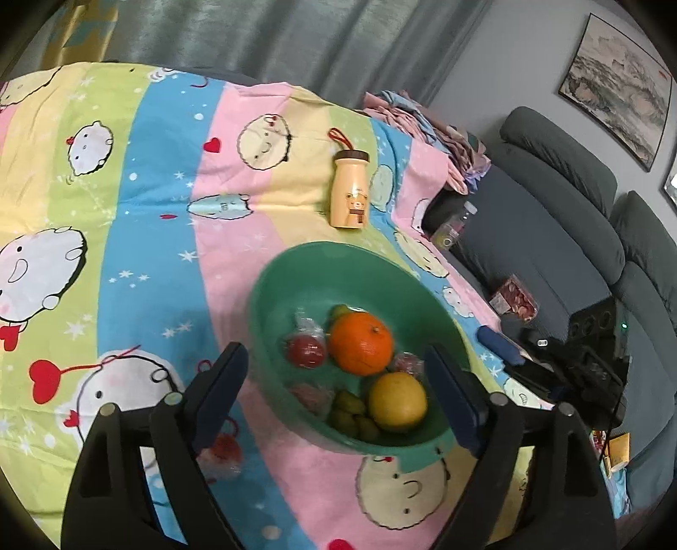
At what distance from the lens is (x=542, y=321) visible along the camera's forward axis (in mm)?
553

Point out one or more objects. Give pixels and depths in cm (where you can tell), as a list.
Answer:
- yellow citrus fruit (397,401): 19.4 cm
- grey sofa (563,236)
- drink bottle (452,224): 67.2 cm
- yellow bear-print bottle (349,194): 42.3 cm
- green bowl (271,292): 20.6 cm

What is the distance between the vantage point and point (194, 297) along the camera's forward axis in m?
0.229

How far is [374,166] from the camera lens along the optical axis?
1.689 feet

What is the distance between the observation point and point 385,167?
1.799 ft

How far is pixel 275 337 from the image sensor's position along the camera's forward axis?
0.223 m

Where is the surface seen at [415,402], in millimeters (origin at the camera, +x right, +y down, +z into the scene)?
(64, 106, 194)

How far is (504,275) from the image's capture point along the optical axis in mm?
612

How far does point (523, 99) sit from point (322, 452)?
1.410 metres

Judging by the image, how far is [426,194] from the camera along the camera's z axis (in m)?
0.648

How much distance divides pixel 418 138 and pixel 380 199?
0.704 ft

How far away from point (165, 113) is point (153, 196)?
123 mm

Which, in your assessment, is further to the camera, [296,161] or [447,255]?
[447,255]

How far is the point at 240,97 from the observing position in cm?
31.3

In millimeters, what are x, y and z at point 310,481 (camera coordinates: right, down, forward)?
(-23, 159, 155)

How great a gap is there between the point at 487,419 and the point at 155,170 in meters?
0.422

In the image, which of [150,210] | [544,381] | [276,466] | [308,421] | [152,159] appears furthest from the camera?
[150,210]

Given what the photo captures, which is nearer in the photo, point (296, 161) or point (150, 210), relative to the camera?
point (150, 210)
